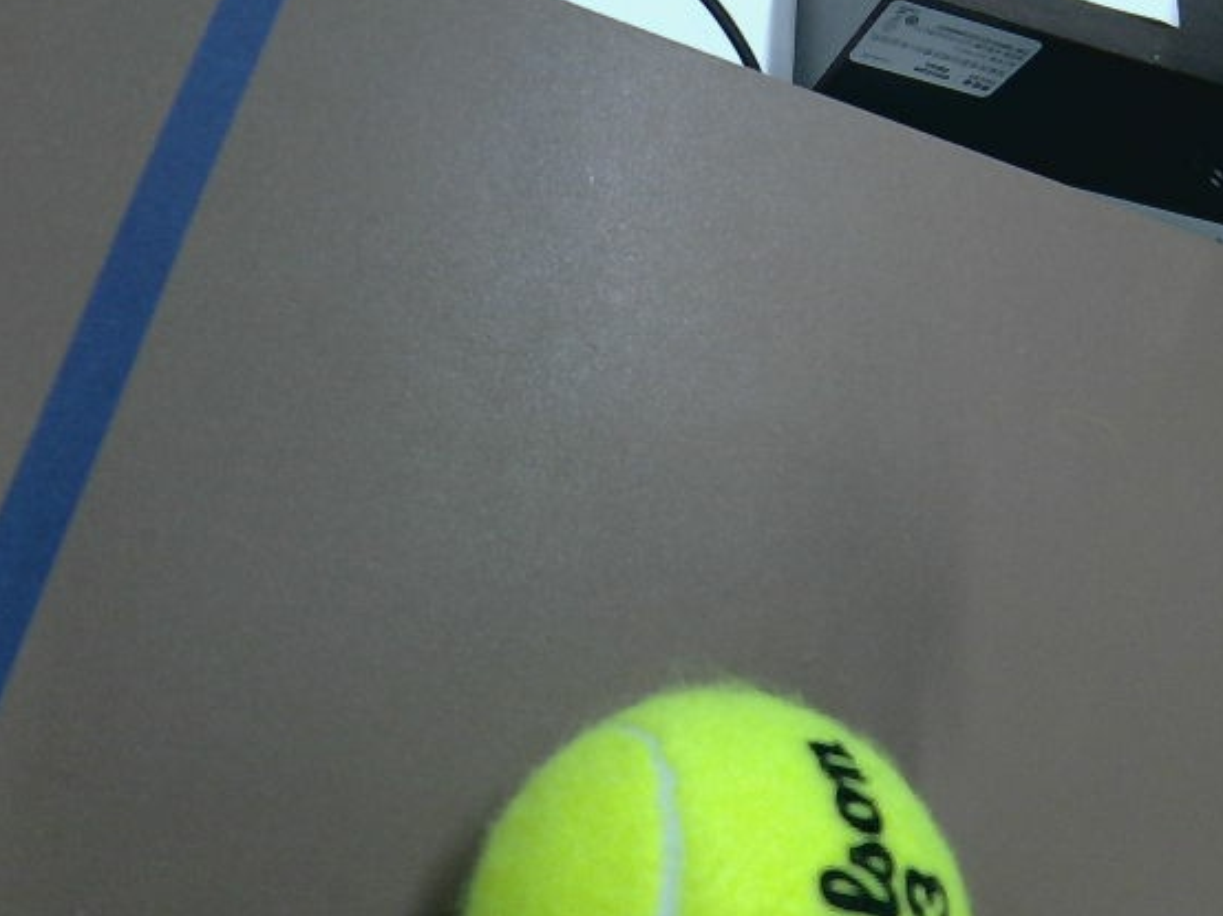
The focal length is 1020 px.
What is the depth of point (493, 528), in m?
0.18
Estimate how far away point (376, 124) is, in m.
0.19
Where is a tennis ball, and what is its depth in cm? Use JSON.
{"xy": [718, 819], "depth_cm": 12.0}
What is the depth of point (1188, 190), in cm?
36.7
